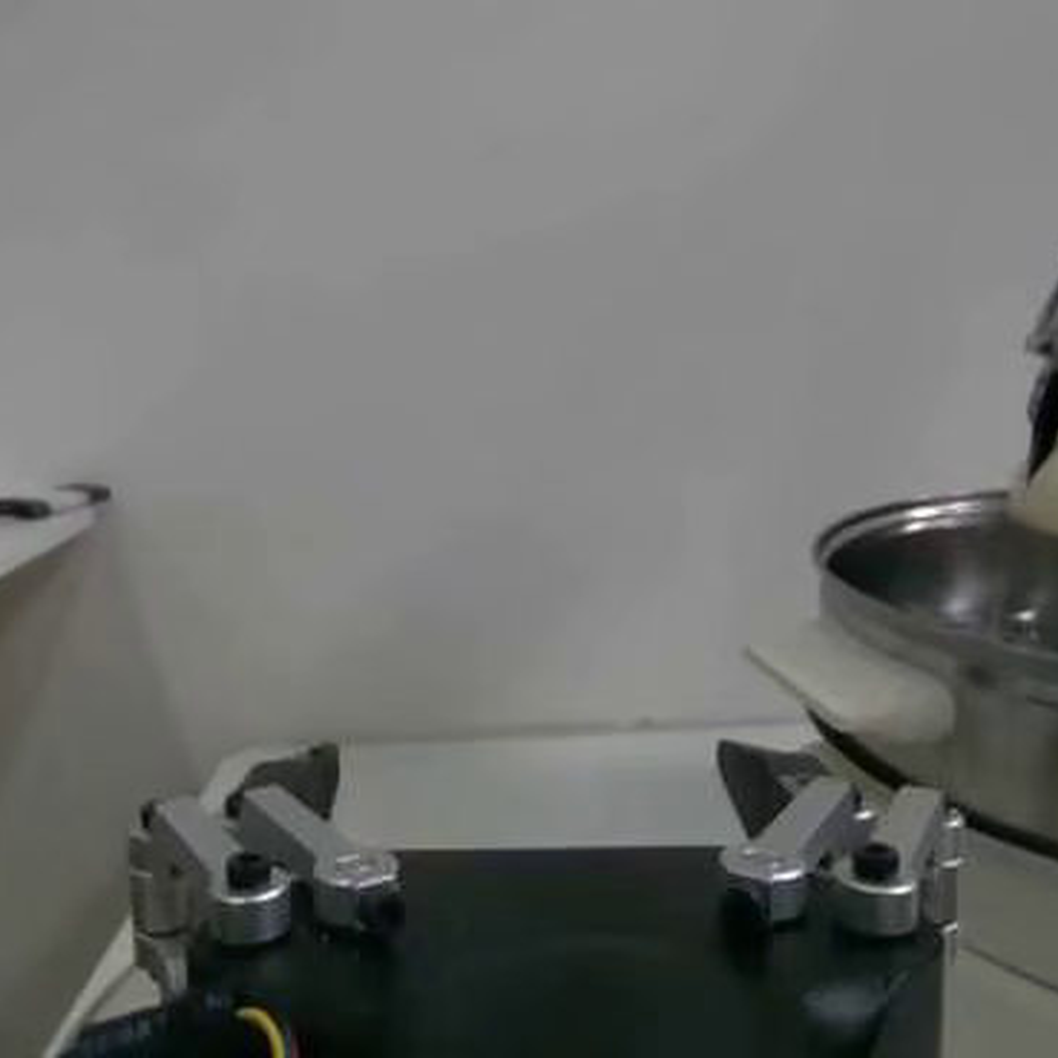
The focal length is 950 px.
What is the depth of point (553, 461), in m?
0.71
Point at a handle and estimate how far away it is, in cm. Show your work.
Pixel: (866, 691)
Endpoints: (771, 647), (947, 732)
Size in the image = sqrt((947 - 771)^2 + (732 - 647)^2) = 195 px
Actual size: about 7.9 cm
Depth = focal length * actual size / size in the image = 950 * 7.9 / 195 = 38.5 cm
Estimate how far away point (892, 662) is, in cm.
36.1
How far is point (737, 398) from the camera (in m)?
0.70
